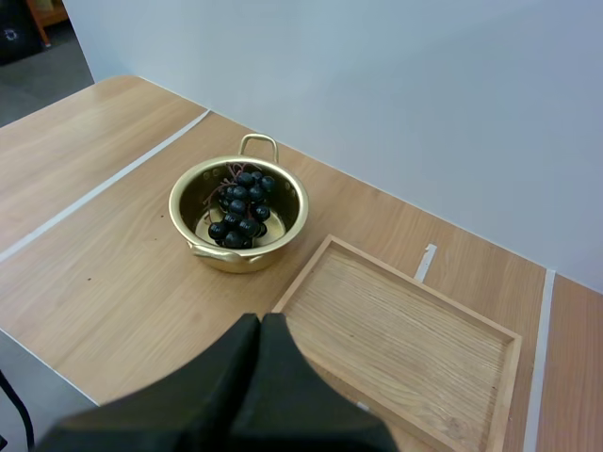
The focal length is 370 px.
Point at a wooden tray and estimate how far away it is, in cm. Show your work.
Position in the image: (419, 360)
Endpoints: (282, 297), (507, 417)
Apparent size = sqrt((507 - 282)^2 + (417 - 297)^2) = 255 px
Actual size ≈ 26.1 cm
Depth = focal length * actual size / apparent size = 370 * 26.1 / 255 = 37.9 cm
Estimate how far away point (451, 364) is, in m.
0.406
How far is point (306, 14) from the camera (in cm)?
45.6
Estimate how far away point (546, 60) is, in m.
0.364
